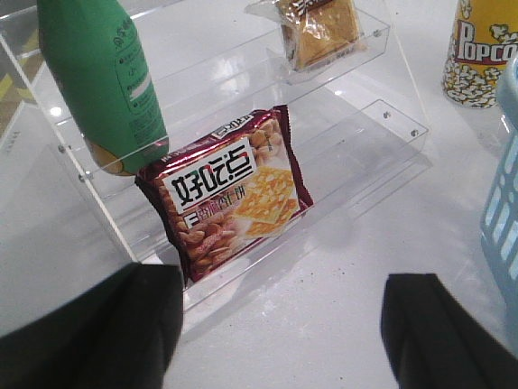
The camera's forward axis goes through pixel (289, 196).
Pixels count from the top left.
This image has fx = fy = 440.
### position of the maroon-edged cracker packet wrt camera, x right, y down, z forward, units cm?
[-5.3, -0.4, 38.2]

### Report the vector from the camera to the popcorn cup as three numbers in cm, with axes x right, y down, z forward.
[22.5, -18.6, 49.6]

